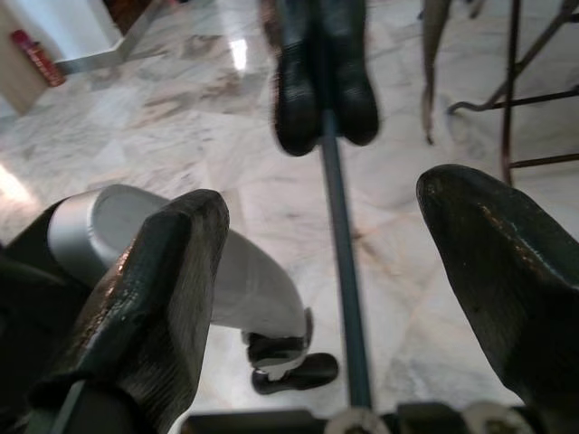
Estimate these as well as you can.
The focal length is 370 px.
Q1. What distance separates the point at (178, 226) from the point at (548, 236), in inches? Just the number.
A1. 2.6

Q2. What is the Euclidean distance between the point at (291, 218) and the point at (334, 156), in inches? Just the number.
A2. 35.5

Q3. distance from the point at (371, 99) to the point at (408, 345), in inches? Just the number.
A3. 29.5

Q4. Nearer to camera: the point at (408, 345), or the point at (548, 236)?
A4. point at (548, 236)

